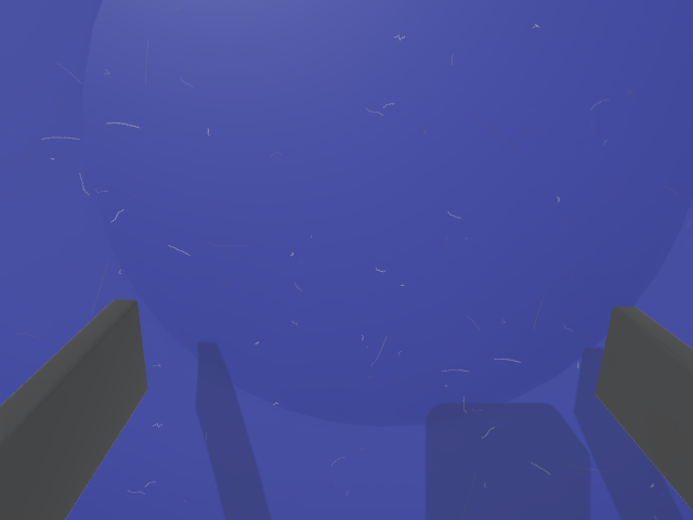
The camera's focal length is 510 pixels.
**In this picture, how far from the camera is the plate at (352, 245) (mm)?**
It's roughly 131 mm from the lens.

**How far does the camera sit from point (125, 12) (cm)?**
Approximately 11.4 cm.

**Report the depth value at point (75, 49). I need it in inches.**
Roughly 4.6 in.

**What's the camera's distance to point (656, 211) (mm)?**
The camera is 131 mm from point (656, 211).

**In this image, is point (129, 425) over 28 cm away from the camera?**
No

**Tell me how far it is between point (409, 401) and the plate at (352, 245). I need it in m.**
roughly 0.049 m

